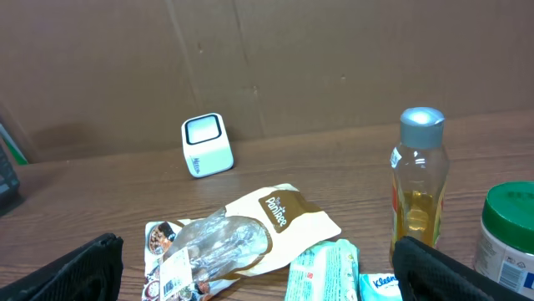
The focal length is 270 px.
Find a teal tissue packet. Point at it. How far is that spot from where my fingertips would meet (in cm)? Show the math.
Where the fingertips would meet: pixel (263, 248), depth ≈ 9.5 cm
Teal tissue packet: pixel (323, 268), depth ≈ 26.4 cm
Ahead = object depth - fingertip depth = 26.4 - 9.5 = 16.9 cm
Right of the fingertips ≈ 5.8 cm
Down from the fingertips ≈ 8.2 cm
Straight-line distance = sqrt(ahead^2 + right^2 + down^2) = sqrt(16.9^2 + 5.8^2 + 8.2^2) = 19.7 cm
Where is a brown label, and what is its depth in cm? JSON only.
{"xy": [284, 205], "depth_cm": 34.9}
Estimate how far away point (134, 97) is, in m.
0.685
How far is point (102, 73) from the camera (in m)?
0.672
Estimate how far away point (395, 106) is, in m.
0.564
